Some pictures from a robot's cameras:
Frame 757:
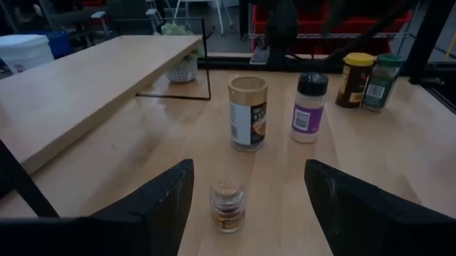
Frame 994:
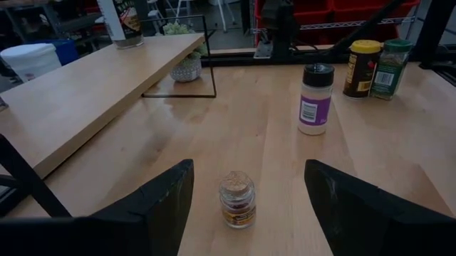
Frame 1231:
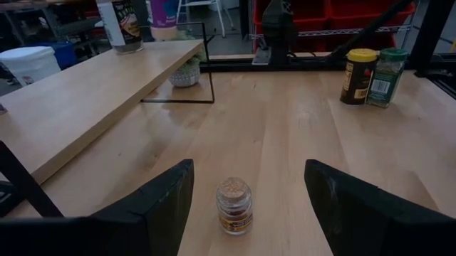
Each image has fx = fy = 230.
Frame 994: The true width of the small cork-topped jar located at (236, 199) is 3.7 centimetres.
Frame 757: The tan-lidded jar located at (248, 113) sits 33.7 centimetres from the camera.
